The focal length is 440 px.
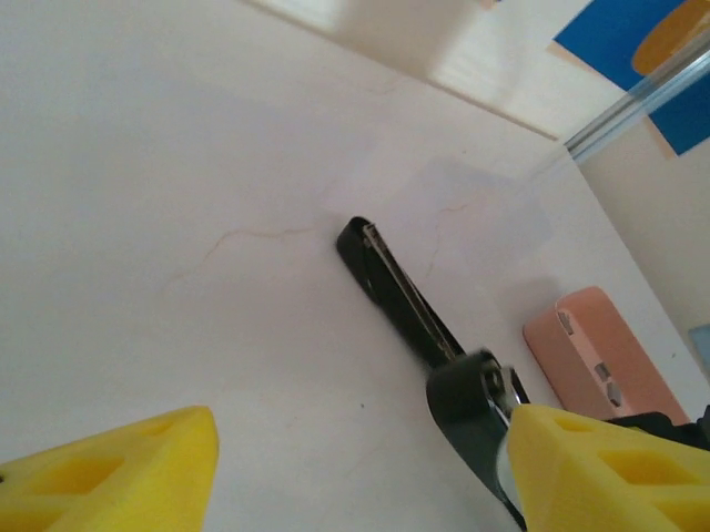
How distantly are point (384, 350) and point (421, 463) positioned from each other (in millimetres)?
78

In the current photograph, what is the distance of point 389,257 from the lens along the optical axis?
32.4 centimetres

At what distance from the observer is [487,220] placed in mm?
503

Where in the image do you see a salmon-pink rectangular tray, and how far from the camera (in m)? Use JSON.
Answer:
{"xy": [599, 349], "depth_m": 0.479}

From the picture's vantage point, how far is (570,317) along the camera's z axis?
489 mm

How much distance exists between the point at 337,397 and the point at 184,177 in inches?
7.01

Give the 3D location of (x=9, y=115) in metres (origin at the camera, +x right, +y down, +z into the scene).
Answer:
(-0.199, -0.086, 0.248)

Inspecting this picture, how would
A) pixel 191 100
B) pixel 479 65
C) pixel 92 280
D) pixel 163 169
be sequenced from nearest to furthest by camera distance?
pixel 92 280 → pixel 163 169 → pixel 191 100 → pixel 479 65

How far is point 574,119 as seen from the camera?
31.07 inches

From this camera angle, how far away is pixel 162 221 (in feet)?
0.881

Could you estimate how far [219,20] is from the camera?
0.408 meters

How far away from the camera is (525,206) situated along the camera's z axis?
1.905 feet

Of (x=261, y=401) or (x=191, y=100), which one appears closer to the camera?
(x=261, y=401)

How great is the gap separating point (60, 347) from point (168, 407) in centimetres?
5.7

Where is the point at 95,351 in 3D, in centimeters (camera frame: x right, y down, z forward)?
(-12.7, 4.2, 21.1)

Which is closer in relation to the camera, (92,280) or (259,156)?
(92,280)

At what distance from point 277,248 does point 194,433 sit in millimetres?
231

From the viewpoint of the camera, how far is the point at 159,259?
10.03 inches

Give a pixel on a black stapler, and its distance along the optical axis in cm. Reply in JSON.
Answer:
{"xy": [393, 283], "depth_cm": 32.1}
